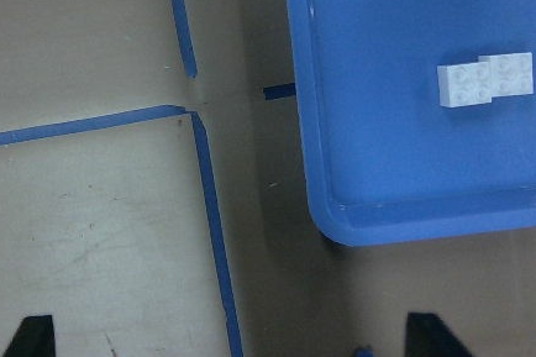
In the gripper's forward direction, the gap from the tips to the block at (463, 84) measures 286 millimetres.
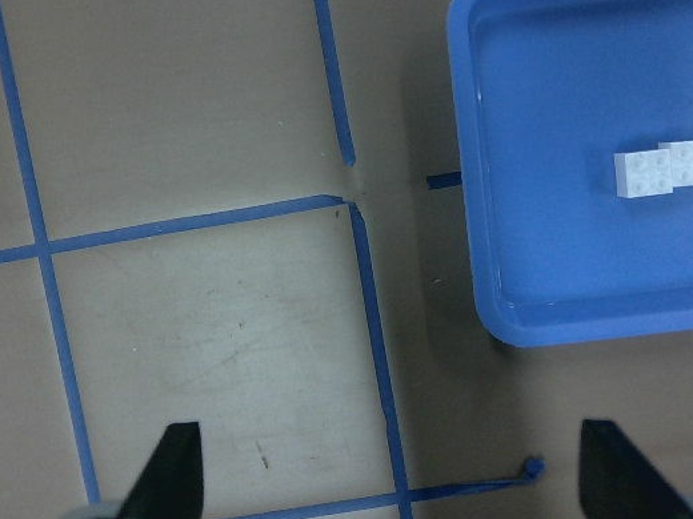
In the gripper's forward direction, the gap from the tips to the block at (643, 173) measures 287 millimetres.
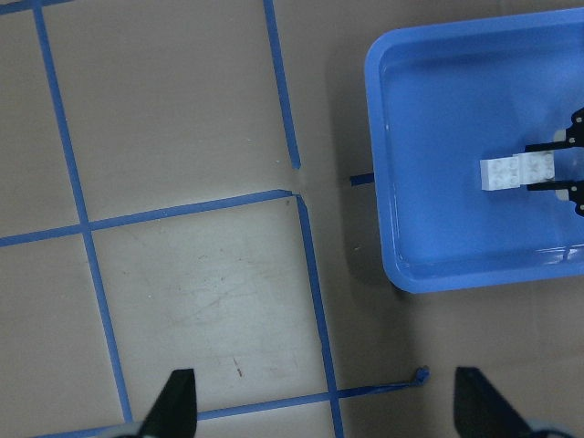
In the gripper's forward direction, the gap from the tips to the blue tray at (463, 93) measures 306 millimetres.
